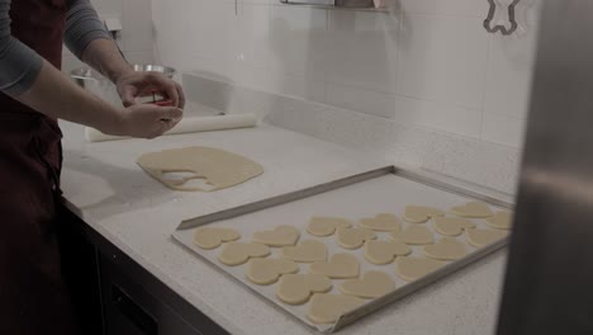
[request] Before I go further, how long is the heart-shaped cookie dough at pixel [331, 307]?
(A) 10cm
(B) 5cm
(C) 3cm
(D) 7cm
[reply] A
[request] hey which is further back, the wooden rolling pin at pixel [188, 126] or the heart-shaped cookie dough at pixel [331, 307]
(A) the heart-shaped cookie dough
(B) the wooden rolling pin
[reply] B
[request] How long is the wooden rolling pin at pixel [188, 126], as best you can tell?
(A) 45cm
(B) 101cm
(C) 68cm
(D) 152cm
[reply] A
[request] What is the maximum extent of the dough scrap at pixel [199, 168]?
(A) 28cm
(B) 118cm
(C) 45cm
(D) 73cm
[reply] A
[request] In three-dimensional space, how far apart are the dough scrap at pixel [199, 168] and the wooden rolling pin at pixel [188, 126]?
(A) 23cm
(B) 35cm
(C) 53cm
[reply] B
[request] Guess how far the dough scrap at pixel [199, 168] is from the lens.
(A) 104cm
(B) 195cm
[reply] B
